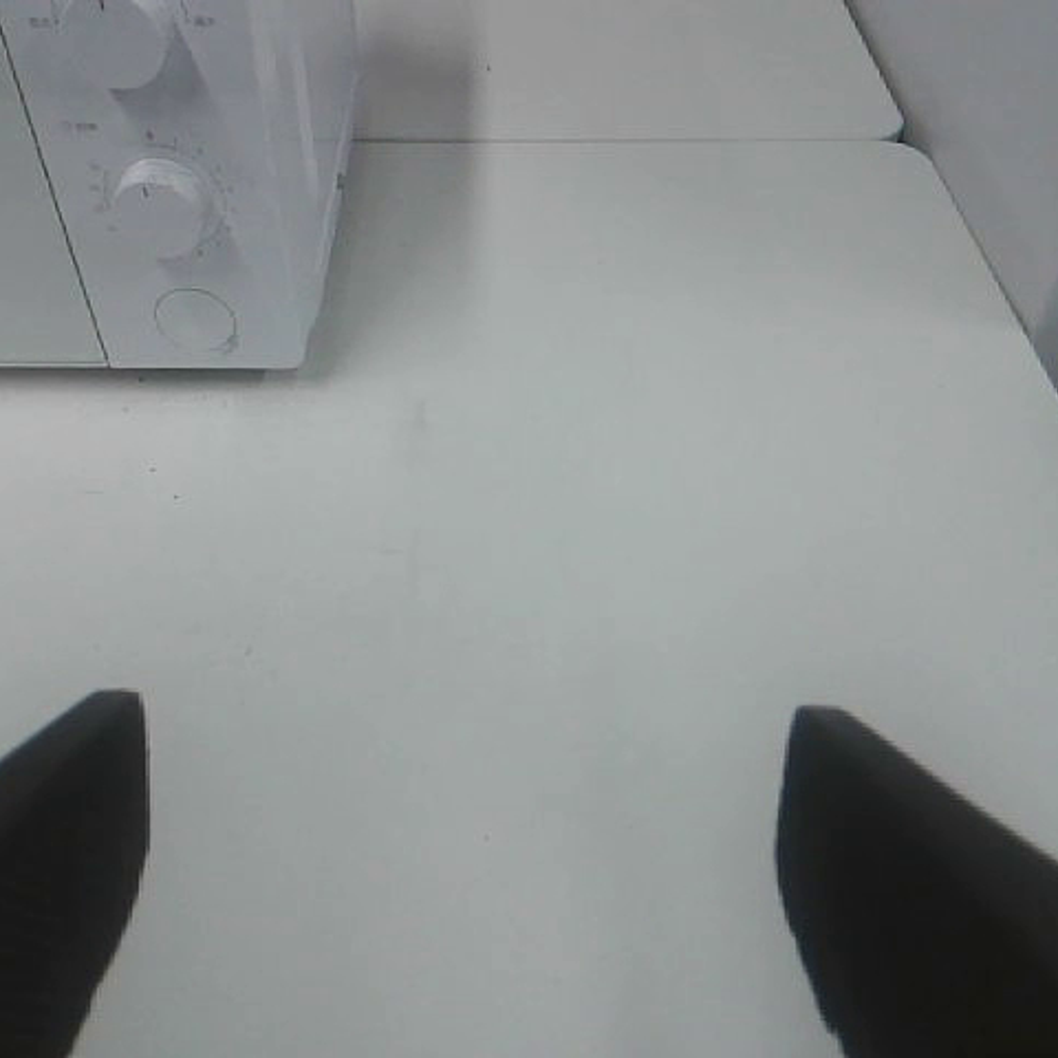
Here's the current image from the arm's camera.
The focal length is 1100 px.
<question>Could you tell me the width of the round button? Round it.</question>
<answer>4cm.</answer>
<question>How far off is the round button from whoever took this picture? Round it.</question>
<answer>50cm.</answer>
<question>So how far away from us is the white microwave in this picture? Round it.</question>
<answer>46cm.</answer>
